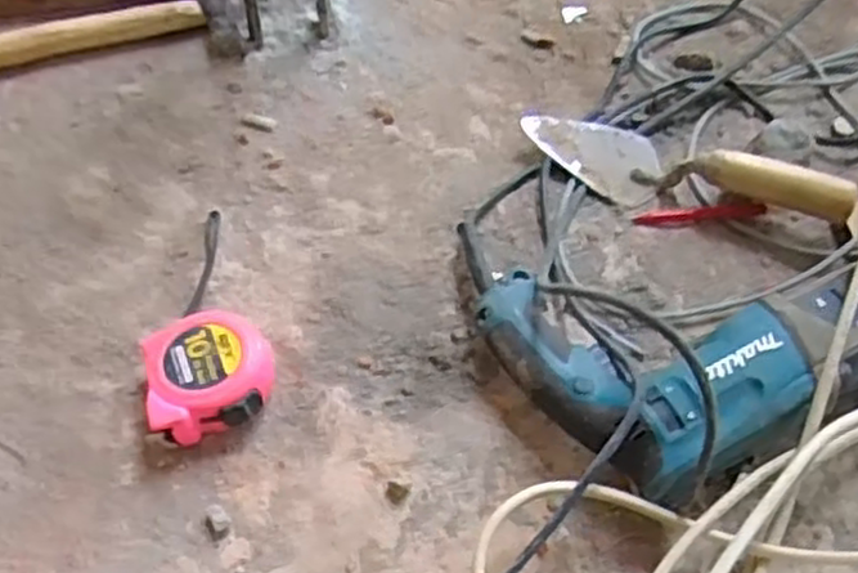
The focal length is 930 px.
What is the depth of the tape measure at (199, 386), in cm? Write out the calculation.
Edges: (197, 311), (197, 444)
True span ~ 9.6 cm
Span in the image = 444 - 311 = 133 px
Distance from the camera = focal length * true span / span in the image = 930 * 9.6 / 133 = 67.1 cm
